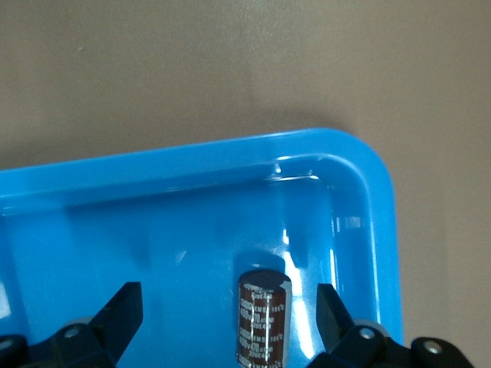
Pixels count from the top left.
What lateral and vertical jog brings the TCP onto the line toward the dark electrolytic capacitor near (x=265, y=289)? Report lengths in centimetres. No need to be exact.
right 2 centimetres, then up 1 centimetre

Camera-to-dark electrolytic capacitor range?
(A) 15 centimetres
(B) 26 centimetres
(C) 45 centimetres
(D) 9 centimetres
A

